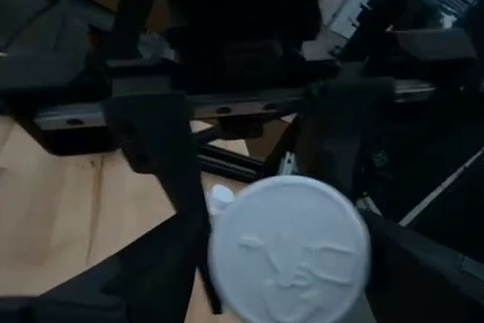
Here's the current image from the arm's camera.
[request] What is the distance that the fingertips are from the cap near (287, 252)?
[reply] 1.2 centimeters.
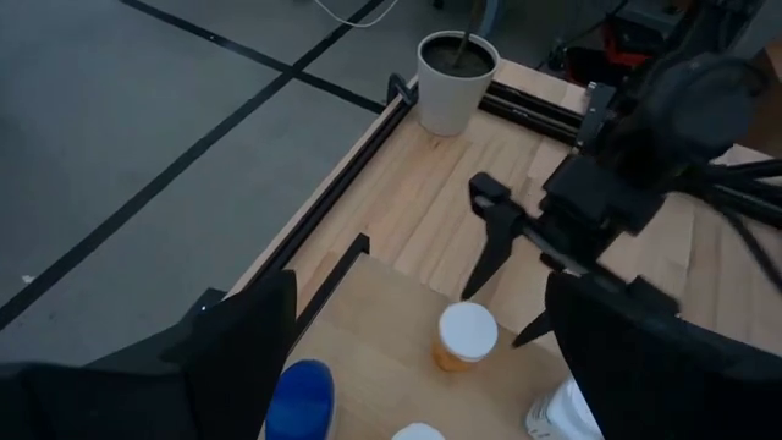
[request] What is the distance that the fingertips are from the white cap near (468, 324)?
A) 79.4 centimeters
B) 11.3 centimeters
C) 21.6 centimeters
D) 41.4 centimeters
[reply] C) 21.6 centimeters
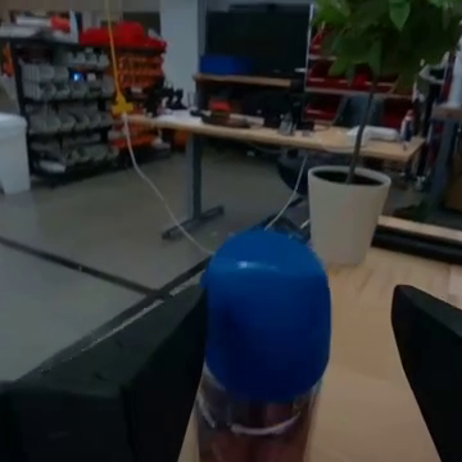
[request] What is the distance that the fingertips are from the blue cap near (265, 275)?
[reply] 1.5 centimeters.
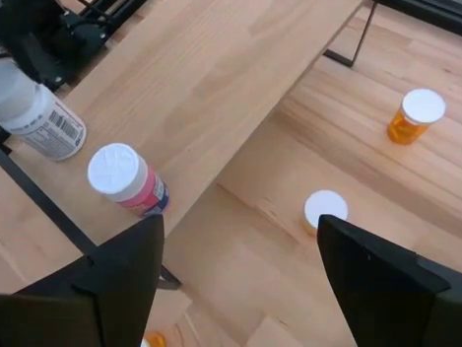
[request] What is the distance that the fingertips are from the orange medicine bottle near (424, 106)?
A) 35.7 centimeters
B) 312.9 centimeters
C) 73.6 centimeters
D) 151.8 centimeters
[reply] A) 35.7 centimeters
